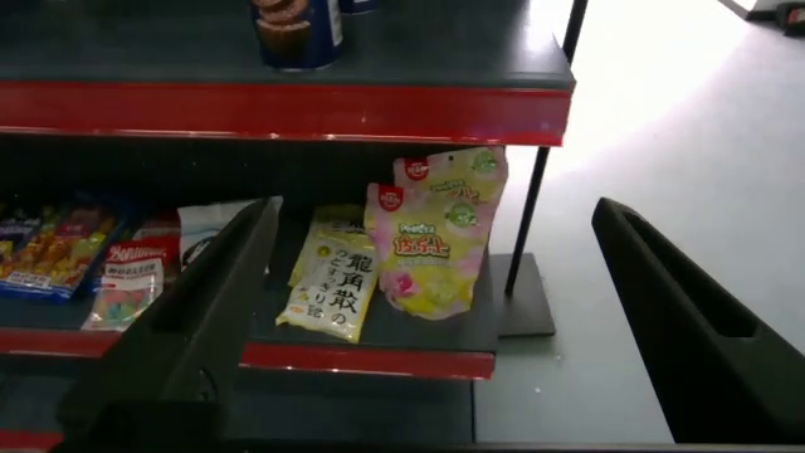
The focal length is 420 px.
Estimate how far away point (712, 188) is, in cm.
164.6
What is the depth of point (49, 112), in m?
0.34
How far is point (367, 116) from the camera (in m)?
0.32
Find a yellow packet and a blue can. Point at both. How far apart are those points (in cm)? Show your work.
Yellow packet: pixel (331, 293), depth ≈ 65.6 cm
Blue can: pixel (297, 24), depth ≈ 29.8 cm
Offset in the image plane ≈ 25.2 cm
Depth offset = 65.6 - 29.8 = 35.8 cm
Distance = sqrt(offset in the image plane^2 + depth offset^2) = sqrt(25.2^2 + 35.8^2) = 43.8 cm
